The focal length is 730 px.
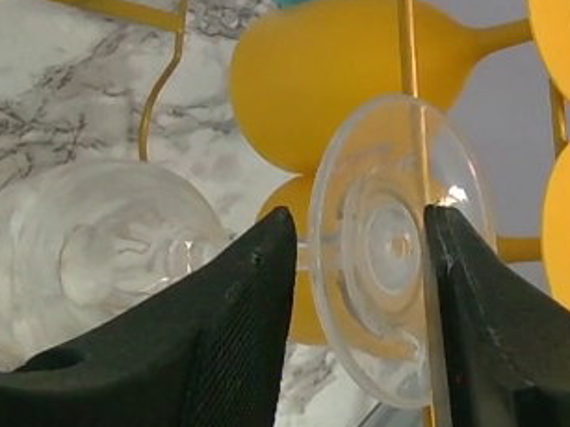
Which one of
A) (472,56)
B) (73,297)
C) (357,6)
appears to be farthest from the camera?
(357,6)

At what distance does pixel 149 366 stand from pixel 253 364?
30mm

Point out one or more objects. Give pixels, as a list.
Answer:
- clear wine glass (75, 260)

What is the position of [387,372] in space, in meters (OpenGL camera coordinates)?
(0.022, -0.033, -0.157)

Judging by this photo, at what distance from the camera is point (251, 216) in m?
0.58

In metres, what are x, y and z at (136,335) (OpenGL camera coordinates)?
(-0.016, -0.013, -0.088)

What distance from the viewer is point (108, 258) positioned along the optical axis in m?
0.23

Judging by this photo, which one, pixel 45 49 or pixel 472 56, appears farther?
pixel 45 49

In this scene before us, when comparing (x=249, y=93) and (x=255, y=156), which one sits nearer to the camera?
(x=249, y=93)

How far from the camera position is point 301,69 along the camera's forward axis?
31.0 cm

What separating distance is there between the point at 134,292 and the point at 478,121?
44.9 cm

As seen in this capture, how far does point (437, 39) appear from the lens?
0.28m

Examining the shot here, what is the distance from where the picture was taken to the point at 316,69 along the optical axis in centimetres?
30.5

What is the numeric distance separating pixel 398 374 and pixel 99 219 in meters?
0.11

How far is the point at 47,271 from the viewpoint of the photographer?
22.7cm

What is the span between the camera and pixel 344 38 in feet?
0.97

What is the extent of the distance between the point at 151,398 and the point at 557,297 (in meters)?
0.17

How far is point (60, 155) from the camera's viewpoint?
0.48 meters
